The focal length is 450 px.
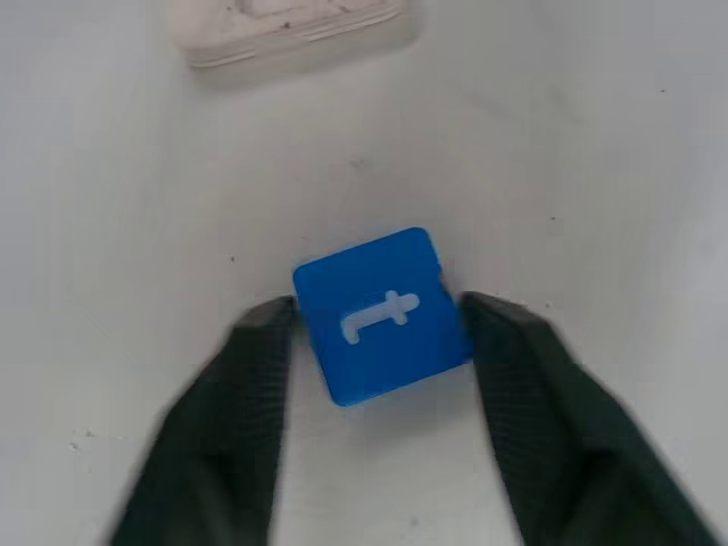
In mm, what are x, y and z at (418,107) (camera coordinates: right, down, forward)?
(16, -44, 120)

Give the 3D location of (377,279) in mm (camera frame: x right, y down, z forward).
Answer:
(4, 1, 99)

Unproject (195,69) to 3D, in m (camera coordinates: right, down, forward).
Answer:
(-0.044, -0.056, 0.122)

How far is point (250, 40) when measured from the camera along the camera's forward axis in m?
0.121

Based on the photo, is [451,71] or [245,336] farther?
[451,71]

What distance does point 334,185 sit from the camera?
115 millimetres

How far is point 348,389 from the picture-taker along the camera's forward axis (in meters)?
0.093

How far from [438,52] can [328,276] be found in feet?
0.235

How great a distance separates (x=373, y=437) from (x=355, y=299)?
3.0 cm

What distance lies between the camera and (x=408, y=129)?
0.388ft

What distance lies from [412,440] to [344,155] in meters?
0.071

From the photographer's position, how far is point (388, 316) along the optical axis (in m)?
0.097

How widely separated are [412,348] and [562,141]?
0.070m

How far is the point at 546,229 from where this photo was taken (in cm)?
11.1

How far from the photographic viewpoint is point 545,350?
0.071 metres

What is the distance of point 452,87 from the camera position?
121 millimetres

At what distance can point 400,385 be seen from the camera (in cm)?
9.3

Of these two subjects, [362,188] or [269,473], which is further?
[362,188]

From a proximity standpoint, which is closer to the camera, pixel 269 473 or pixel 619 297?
pixel 269 473

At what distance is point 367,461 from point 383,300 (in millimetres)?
34

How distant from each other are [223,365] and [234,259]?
0.043 meters
